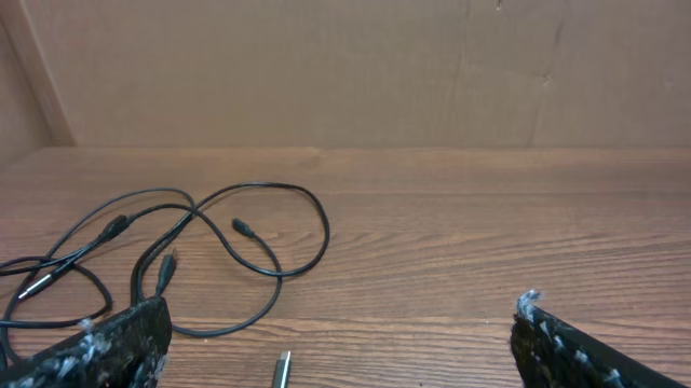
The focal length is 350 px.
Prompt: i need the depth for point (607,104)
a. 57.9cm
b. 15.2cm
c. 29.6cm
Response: a

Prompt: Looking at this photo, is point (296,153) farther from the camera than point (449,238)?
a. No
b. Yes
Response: b

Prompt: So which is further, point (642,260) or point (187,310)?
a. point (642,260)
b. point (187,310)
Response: a

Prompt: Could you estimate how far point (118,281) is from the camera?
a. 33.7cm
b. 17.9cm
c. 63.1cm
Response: a

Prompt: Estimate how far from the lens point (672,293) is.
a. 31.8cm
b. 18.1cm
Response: a

